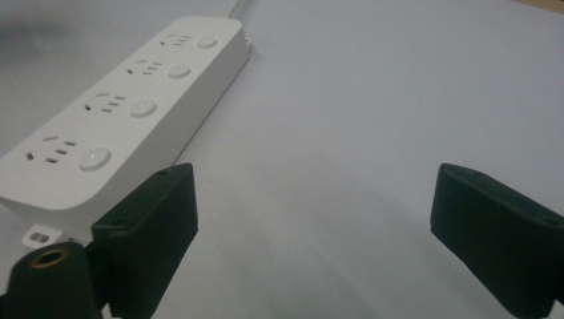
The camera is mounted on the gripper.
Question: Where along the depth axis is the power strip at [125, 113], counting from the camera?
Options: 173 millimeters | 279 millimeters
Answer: 173 millimeters

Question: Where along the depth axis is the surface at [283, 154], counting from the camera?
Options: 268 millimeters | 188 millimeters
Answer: 188 millimeters

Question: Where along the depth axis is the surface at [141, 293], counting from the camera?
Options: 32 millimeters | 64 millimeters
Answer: 64 millimeters

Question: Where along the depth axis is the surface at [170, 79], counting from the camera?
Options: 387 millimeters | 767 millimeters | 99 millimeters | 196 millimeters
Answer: 196 millimeters

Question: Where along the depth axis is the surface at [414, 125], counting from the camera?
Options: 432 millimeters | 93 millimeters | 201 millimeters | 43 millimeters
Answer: 201 millimeters

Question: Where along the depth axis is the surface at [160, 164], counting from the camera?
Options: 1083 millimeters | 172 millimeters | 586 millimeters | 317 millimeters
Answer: 172 millimeters

